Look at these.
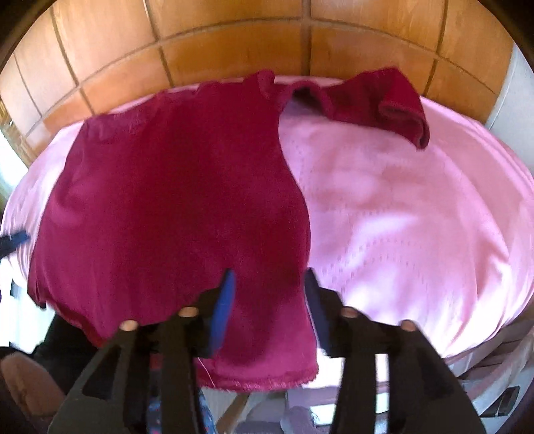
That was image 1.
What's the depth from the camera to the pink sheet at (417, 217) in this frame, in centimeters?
17.6 centimeters

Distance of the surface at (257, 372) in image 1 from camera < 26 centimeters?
yep

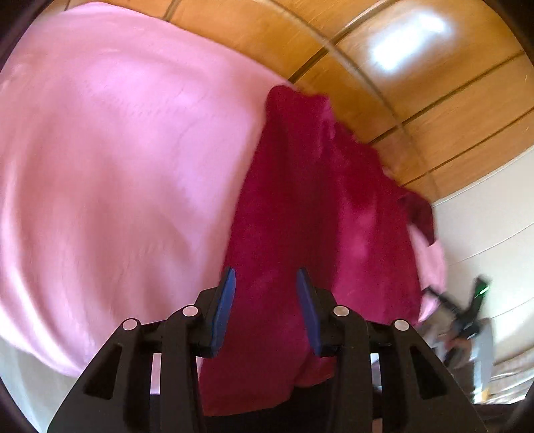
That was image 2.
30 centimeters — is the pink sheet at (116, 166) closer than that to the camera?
yep

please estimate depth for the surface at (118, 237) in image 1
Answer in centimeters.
17.5 centimeters

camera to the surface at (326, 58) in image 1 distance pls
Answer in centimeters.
37.4 centimeters

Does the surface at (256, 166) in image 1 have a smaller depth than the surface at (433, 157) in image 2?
yep

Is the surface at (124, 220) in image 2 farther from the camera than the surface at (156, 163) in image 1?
nope

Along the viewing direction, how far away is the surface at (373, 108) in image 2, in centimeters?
51.4 centimeters

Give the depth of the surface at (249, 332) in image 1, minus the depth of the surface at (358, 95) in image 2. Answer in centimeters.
-35.9 centimeters

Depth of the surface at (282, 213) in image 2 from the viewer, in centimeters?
19.7 centimeters

